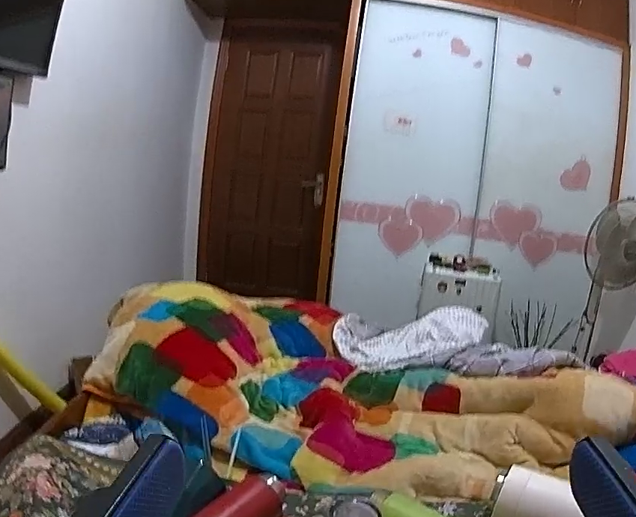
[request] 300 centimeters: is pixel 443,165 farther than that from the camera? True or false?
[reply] False.
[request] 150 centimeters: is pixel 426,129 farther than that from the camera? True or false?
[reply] True.
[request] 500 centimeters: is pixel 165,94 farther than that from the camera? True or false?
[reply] False.
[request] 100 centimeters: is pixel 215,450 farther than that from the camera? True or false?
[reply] False.
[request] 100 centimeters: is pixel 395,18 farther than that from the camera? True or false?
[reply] True.
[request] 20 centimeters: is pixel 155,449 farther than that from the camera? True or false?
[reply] False.
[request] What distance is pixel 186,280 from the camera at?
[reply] 316 centimeters.
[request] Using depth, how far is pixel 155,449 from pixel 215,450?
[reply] 73 centimeters.
